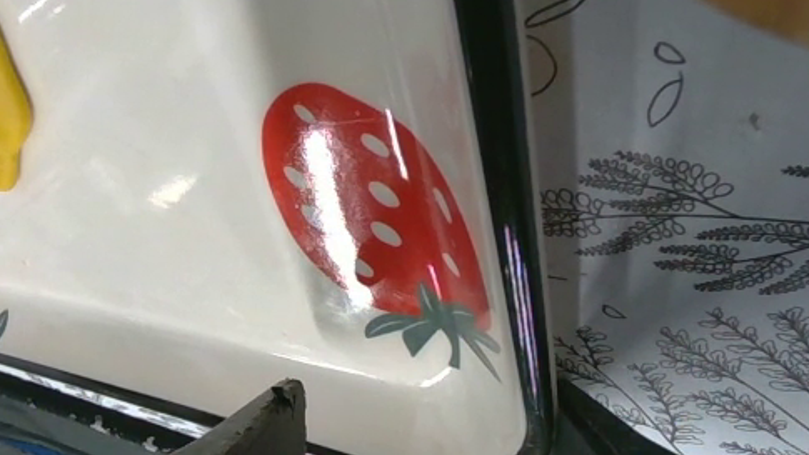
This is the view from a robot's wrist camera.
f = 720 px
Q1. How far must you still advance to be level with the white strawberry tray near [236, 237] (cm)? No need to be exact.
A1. 2 cm

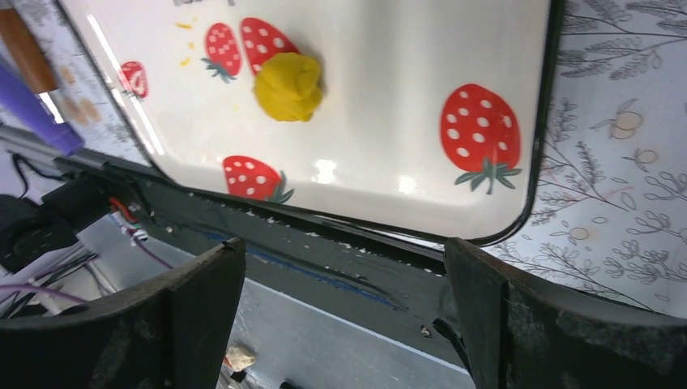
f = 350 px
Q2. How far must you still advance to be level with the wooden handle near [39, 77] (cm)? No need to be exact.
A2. 24 cm

